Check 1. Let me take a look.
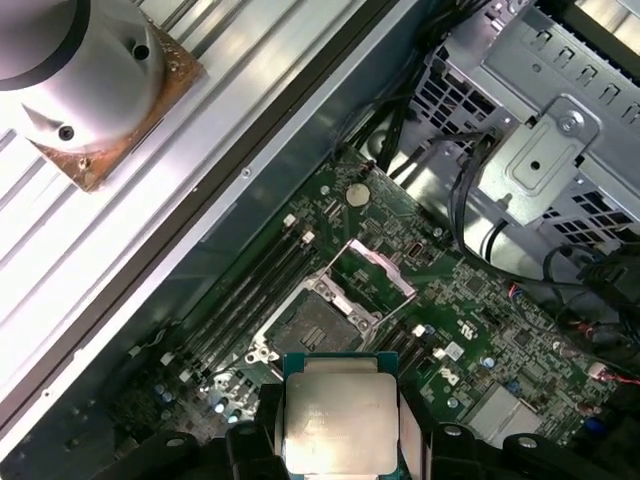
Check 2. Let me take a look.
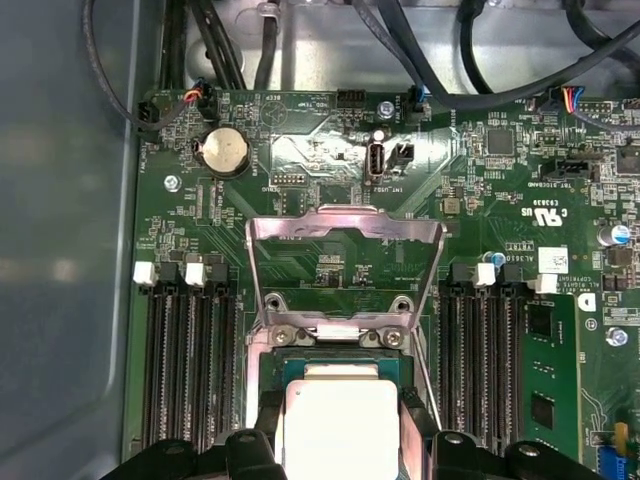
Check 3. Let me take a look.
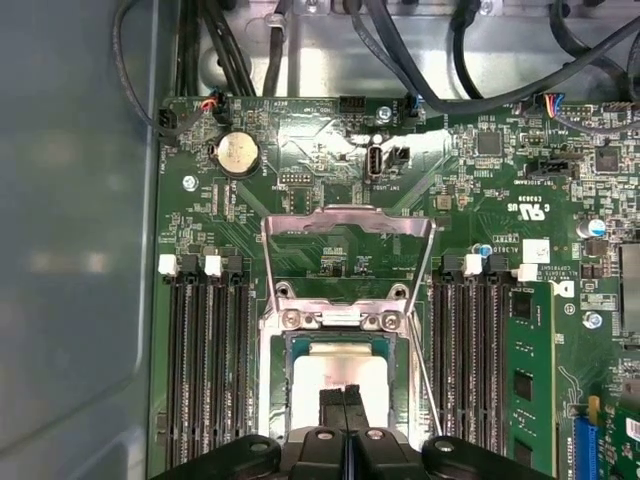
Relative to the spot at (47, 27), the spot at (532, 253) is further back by 0.07 meters.
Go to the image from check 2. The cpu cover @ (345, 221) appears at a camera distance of 0.17 meters.
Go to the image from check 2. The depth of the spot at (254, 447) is 0.10 meters.
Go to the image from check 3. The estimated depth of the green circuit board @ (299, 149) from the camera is 0.19 meters.
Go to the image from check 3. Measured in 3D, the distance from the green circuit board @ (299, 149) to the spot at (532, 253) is 0.12 meters.
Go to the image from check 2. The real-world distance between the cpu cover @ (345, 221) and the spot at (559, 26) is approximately 0.15 meters.
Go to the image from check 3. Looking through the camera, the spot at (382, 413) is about 0.18 meters away.
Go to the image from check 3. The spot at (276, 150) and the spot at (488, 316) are 0.13 meters apart.
